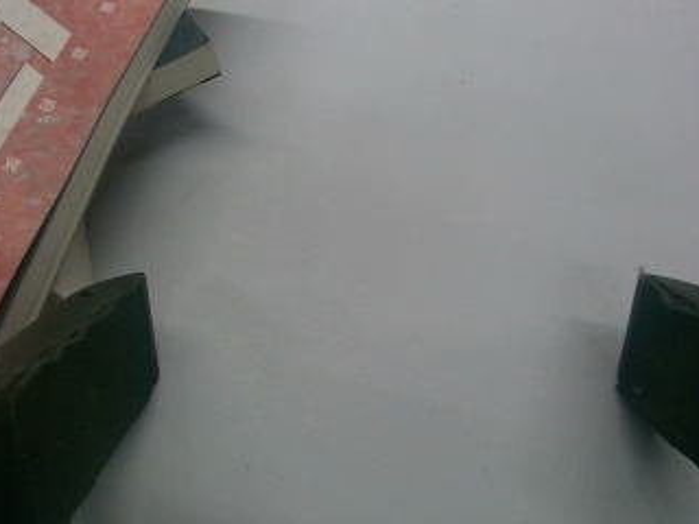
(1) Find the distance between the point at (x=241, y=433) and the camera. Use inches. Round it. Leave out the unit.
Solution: 4
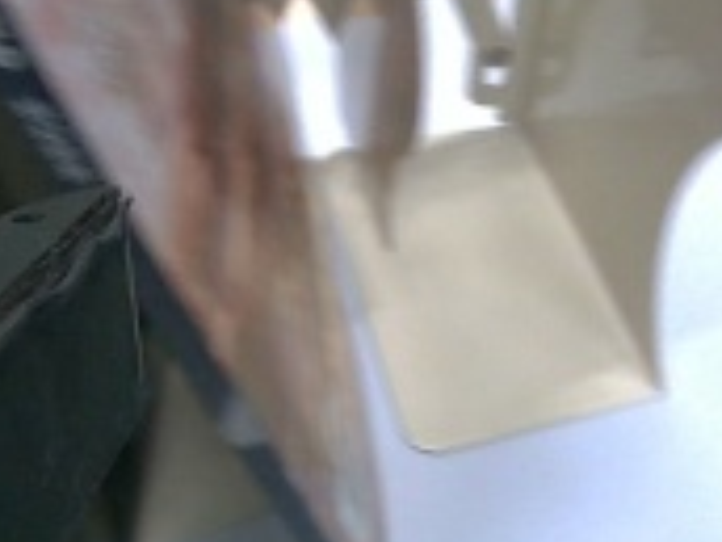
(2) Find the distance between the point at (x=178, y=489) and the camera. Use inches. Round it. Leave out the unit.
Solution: 11
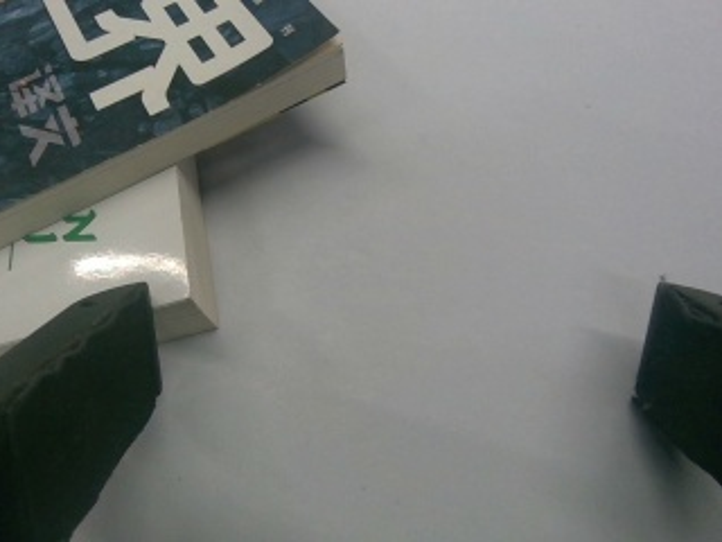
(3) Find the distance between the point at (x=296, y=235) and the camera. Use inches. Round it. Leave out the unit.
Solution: 5
